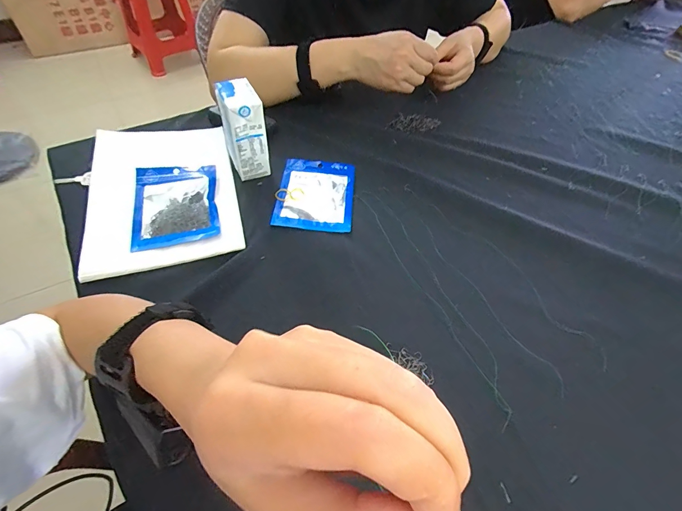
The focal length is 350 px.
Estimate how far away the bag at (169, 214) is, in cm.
43.9
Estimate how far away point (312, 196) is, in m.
0.47
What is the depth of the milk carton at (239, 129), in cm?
46.2
